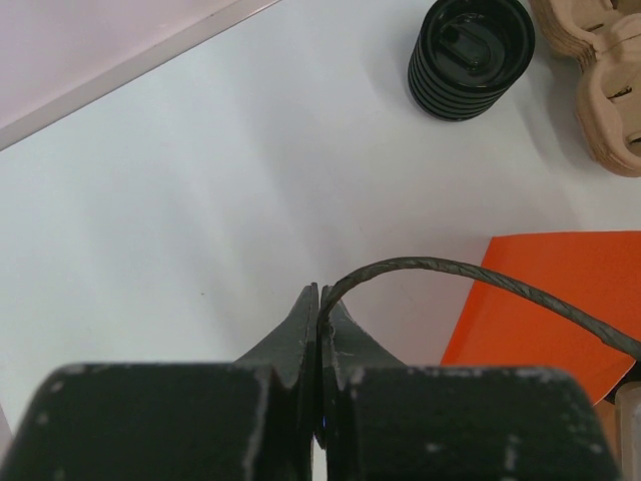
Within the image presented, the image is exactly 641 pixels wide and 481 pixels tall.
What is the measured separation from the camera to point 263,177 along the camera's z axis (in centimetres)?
39.6

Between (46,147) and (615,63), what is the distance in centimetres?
54.8

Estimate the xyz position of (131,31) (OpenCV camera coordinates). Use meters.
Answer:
(-0.197, -0.218, 0.398)

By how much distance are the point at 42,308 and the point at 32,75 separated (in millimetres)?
241

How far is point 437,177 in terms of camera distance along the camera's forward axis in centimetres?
38.0

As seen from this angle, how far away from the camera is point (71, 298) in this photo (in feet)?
1.347

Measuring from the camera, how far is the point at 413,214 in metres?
0.381

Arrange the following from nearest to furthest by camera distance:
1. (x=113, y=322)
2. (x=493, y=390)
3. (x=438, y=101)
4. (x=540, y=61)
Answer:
(x=493, y=390)
(x=438, y=101)
(x=540, y=61)
(x=113, y=322)

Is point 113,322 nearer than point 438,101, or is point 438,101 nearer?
point 438,101

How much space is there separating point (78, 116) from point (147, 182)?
0.109 metres

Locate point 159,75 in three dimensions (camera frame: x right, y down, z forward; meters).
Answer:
(-0.173, -0.177, 0.409)

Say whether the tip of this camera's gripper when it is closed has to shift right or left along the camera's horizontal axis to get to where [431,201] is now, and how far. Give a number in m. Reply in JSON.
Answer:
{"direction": "right", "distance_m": 0.106}

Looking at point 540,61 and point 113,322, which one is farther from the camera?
point 113,322

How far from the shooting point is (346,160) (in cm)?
38.9

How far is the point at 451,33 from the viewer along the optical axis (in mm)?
322

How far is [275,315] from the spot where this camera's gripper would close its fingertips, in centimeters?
25.1

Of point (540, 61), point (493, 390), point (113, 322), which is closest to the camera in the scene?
point (493, 390)

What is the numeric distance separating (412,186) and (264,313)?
192 mm

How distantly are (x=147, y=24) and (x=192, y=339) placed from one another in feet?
1.069

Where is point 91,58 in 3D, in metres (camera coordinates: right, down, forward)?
(-0.244, -0.194, 0.407)

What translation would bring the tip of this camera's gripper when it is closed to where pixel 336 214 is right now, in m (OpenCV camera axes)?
(0.014, -0.046, 0.239)

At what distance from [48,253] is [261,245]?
0.766 feet

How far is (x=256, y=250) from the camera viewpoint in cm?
39.4

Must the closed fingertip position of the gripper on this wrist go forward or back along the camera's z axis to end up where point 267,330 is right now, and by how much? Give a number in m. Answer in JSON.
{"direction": "forward", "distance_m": 0.242}

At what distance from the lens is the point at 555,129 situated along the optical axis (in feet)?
1.217

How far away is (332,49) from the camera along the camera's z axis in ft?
1.293
